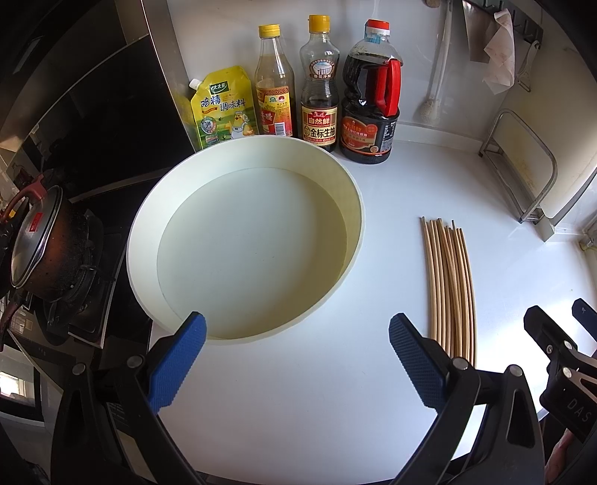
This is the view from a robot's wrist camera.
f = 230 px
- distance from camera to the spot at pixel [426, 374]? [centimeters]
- 6.7 cm
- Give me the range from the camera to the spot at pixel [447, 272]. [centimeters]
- 26.6 cm
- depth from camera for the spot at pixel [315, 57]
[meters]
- 0.241 m
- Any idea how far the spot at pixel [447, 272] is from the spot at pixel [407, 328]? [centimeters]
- 23.7 cm
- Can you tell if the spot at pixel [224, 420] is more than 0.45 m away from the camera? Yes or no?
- no
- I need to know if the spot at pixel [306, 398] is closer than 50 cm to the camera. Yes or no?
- yes
